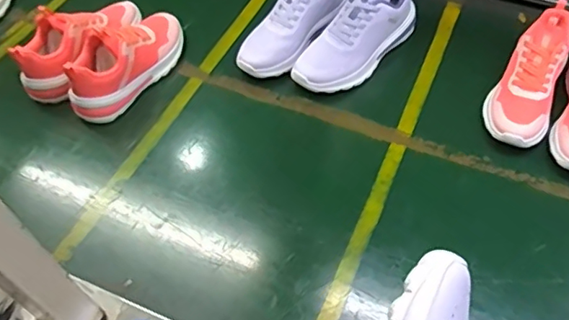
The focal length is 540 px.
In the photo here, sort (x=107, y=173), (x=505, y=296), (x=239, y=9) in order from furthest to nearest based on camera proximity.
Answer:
(x=239, y=9), (x=107, y=173), (x=505, y=296)

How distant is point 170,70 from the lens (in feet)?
2.996

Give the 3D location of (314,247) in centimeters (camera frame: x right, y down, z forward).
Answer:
(4.1, 11.5, 71.8)

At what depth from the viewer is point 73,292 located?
57.9 cm

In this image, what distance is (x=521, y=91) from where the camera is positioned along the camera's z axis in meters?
0.766

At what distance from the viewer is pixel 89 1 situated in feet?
3.407

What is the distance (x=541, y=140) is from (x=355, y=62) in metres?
0.305

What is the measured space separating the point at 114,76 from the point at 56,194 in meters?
0.192

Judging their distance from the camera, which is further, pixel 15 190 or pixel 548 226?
pixel 15 190

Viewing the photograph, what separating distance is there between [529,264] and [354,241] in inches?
8.89

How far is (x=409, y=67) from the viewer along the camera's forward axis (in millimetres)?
901

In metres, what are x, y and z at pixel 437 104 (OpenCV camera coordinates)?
(0.245, -0.090, 0.840)

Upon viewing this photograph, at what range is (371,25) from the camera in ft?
2.765

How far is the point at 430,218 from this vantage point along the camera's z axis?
0.725 meters

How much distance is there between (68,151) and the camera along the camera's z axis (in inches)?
33.39

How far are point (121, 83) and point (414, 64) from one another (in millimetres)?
477

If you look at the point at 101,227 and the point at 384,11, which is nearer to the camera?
the point at 101,227

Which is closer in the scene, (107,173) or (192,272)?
(192,272)

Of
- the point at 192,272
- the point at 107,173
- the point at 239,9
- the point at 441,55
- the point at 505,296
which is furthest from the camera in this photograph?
the point at 239,9

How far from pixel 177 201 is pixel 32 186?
219mm

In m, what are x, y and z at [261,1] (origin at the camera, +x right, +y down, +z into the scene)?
(-0.041, -0.299, 1.009)

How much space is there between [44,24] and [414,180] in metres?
0.607

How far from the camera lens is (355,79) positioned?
862 mm
